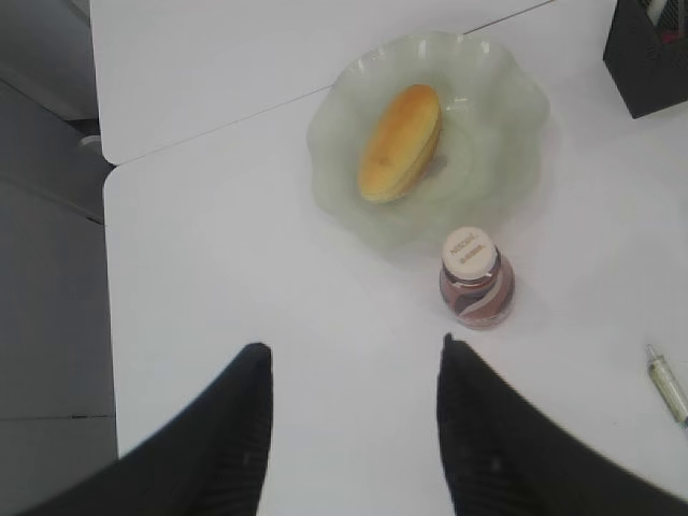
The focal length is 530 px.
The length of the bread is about 0.118 m.
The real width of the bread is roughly 0.058 m.
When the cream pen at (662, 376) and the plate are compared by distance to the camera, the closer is the cream pen.
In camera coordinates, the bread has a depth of 0.471 m.
